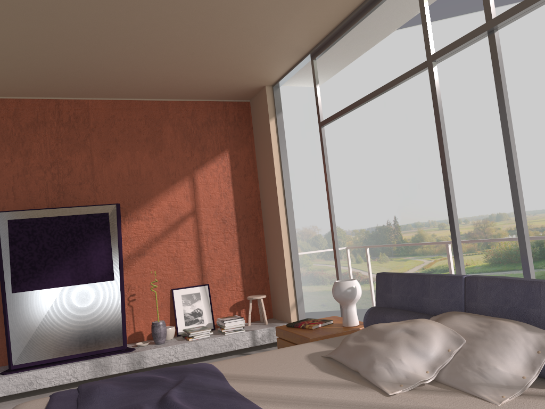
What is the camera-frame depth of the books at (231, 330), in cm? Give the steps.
Edge pixels: (219, 330), (245, 329)
True span parallel to the image plane ≈ 30.7 cm
Apparent span = √((245 - 219)² + (330 - 329)²) = 26 px
Focal length ≈ 470 px
Distance = focal length × true span / apparent span = 470 × 30.7 / 26 = 555.0 cm
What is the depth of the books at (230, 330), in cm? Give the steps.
Edge pixels: (218, 329), (244, 329)
True span parallel to the image plane ≈ 29.9 cm
Apparent span = 244 - 218 = 26 px
Distance = focal length × true span / apparent span = 470 × 29.9 / 26 = 540.5 cm
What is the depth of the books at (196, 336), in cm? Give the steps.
Edge pixels: (179, 334), (212, 333)
True span parallel to the image plane ≈ 38.1 cm
Apparent span = √((212 - 179)² + (334 - 333)²) = 33 px
Distance = focal length × true span / apparent span = 470 × 38.1 / 33 = 542.6 cm
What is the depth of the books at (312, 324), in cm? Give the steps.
Edge pixels: (287, 323), (332, 323)
True span parallel to the image plane ≈ 35.6 cm
Apparent span = 332 - 287 = 45 px
Distance = focal length × true span / apparent span = 470 × 35.6 / 45 = 371.8 cm
